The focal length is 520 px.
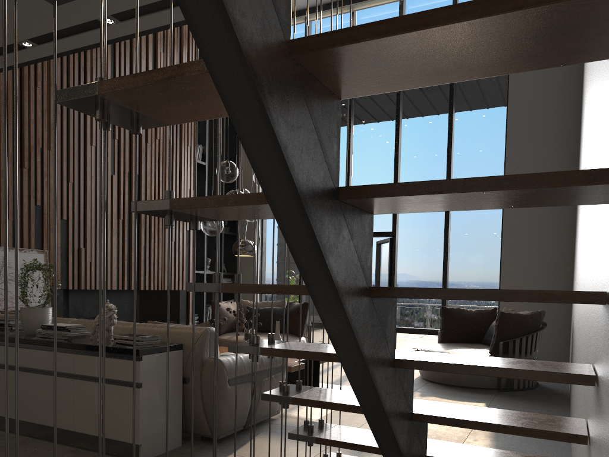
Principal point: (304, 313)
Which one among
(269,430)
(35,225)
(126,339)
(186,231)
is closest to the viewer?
(269,430)

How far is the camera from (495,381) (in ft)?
19.0

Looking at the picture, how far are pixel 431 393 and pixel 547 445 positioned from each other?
1859 mm

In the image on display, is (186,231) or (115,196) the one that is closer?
(115,196)

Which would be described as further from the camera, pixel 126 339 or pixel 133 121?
pixel 126 339

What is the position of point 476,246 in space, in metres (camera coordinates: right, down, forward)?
(2.69, -1.04, 8.15)

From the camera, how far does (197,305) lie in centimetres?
905

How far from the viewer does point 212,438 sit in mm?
3671

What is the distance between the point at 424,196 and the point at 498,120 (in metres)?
7.83

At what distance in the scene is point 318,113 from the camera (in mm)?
1061

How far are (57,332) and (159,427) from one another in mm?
1018

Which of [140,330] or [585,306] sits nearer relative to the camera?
[585,306]

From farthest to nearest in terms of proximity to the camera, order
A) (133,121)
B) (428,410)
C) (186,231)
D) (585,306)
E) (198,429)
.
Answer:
(186,231), (198,429), (585,306), (428,410), (133,121)

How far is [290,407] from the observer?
468 centimetres

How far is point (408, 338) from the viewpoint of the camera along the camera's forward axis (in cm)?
866

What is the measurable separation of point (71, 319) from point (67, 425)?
0.99 metres

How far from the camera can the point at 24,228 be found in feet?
19.0

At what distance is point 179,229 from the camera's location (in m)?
8.11

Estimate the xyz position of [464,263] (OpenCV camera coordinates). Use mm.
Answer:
(2537, -781, 8239)

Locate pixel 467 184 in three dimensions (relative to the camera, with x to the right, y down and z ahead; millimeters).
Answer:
(328, -258, 1047)

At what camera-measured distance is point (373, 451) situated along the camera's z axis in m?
2.17

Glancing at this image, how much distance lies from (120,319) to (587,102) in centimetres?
638

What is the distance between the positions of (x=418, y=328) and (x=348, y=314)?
24.9ft
